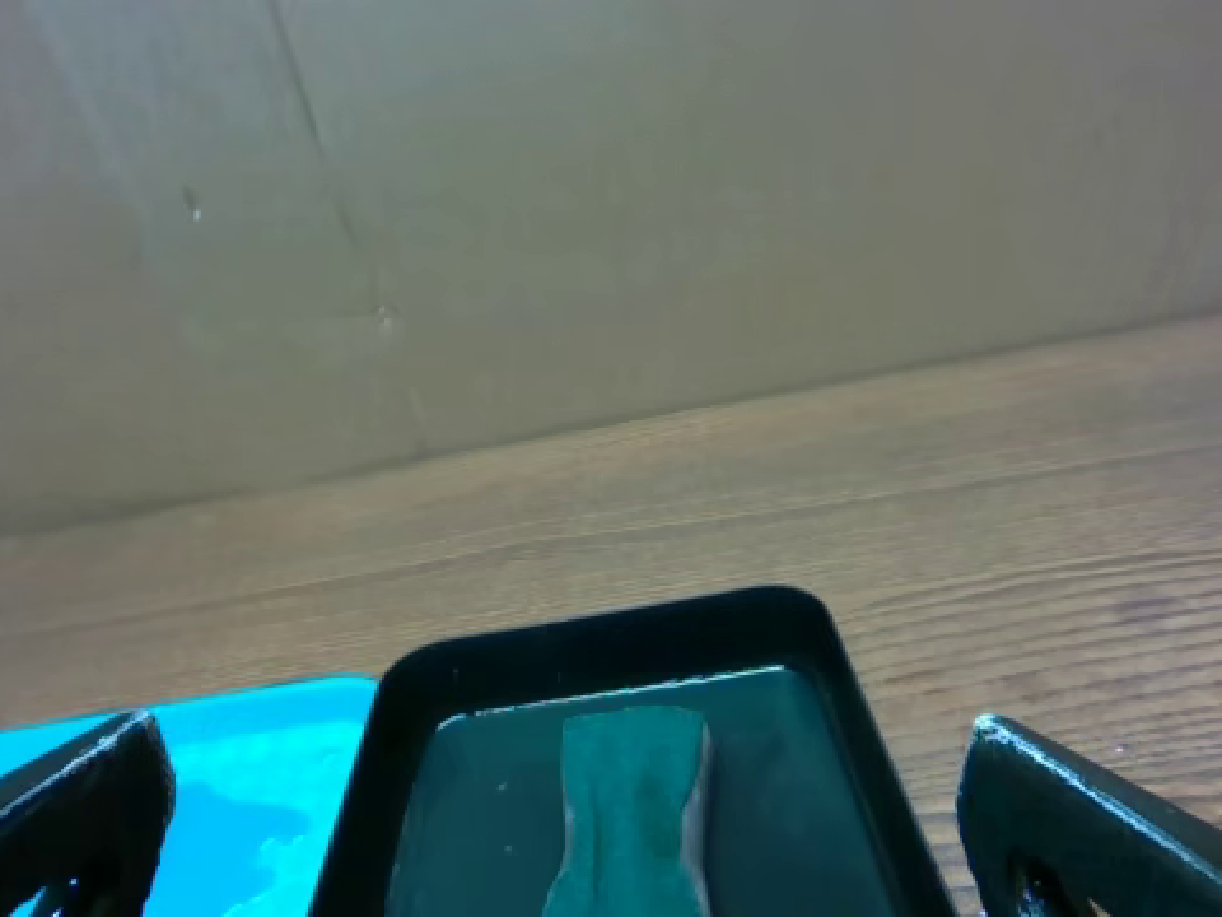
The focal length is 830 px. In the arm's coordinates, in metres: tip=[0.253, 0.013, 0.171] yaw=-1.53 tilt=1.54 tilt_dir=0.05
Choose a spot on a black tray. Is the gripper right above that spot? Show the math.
Black tray: at (446, 844)
Spot straight below the gripper: below the image
Gap right in the image ≈ -0.086 m
Gap up in the image ≈ 0.145 m
Image right, in the arm's axes = (cos(yaw), sin(yaw)) = (cos(-1.53), sin(-1.53)) = (0.041, -0.999)
Image up, in the arm's axes = (-sin(yaw), cos(yaw)) = (0.999, 0.041)
Move = gap right * image right + gap up * image up = -0.086 * (0.041, -0.999) + 0.145 * (0.999, 0.041) = (0.141, 0.092) m
Target = tip + move = (0.253, 0.013) + (0.141, 0.092) = (0.394, 0.105) m
Length of the move = sqrt(0.141^2 + 0.092^2) = 0.168 m
Lined up (within 0.02 m)? 0.168 >= 0.02, so no
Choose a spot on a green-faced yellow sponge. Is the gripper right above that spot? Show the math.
Green-faced yellow sponge: at (632, 750)
Spot straight below the gripper: below the image
Gap right in the image ≈ -0.010 m
Gap up in the image ≈ 0.155 m
Image right, in the arm's axes = (cos(yaw), sin(yaw)) = (cos(-1.53), sin(-1.53)) = (0.041, -0.999)
Image up, in the arm's axes = (-sin(yaw), cos(yaw)) = (0.999, 0.041)
Move = gap right * image right + gap up * image up = -0.010 * (0.041, -0.999) + 0.155 * (0.999, 0.041) = (0.154, 0.016) m
Target = tip + move = (0.253, 0.013) + (0.154, 0.016) = (0.407, 0.029) m
Length of the move = sqrt(0.154^2 + 0.016^2) = 0.155 m
Lined up (within 0.02 m)? 0.155 >= 0.02, so no
